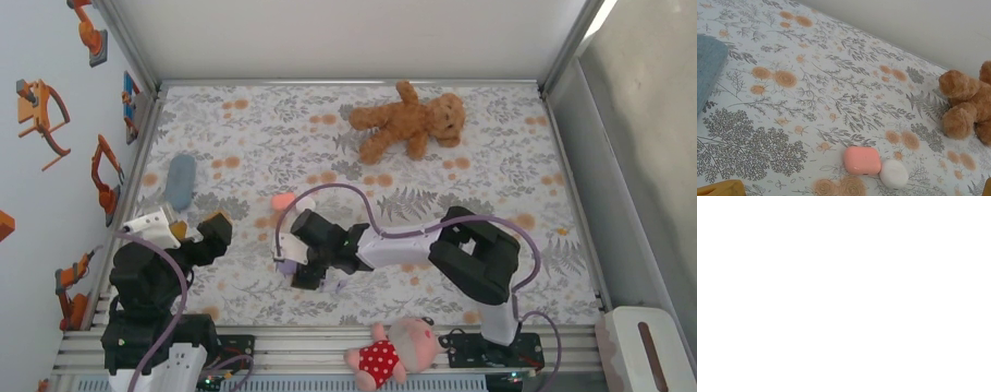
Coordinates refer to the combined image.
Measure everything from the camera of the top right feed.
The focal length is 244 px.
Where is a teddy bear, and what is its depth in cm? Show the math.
Position in the image: (979, 107)
Edge pixels: (978, 79), (990, 145)
Size in the image = √((990 − 978)² + (145 − 79)²) = 67 px
True size ≈ 15.9 cm
Distance = focal length × true size ÷ size in the image = 244 × 15.9 ÷ 67 = 57.9 cm
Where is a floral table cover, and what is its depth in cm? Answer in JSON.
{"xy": [788, 33], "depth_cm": 51.6}
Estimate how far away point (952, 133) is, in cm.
50.5
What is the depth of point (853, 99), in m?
0.476
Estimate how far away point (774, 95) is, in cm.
39.6
